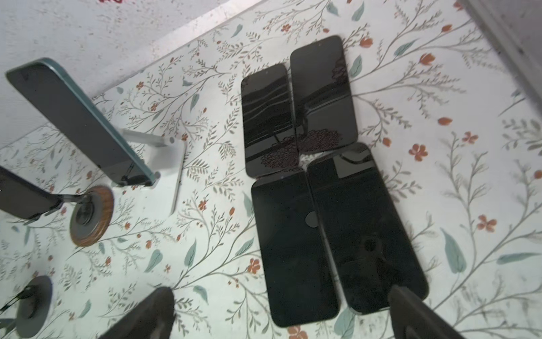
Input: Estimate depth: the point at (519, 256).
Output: 0.169m
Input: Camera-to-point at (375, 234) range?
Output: 0.208m
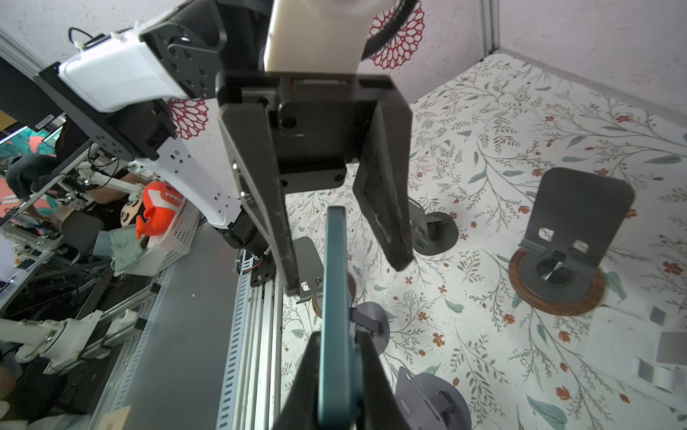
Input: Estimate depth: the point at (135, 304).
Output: 0.809m
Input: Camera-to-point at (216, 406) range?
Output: 0.454m
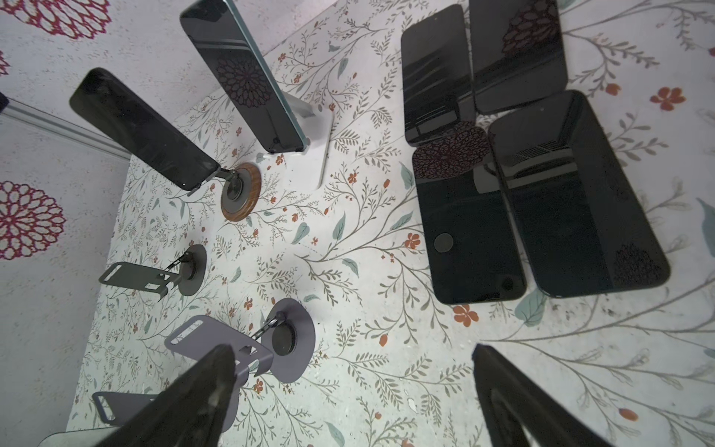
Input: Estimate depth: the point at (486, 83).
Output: 0.242m
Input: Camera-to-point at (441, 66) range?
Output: 0.270m
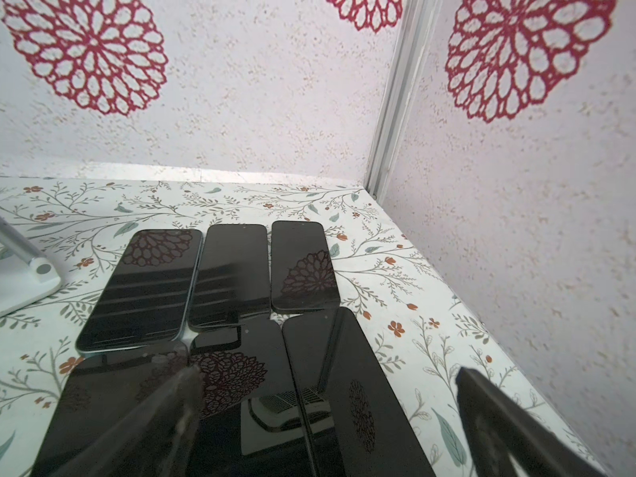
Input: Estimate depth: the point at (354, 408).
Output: 0.196m
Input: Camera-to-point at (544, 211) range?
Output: 0.275m
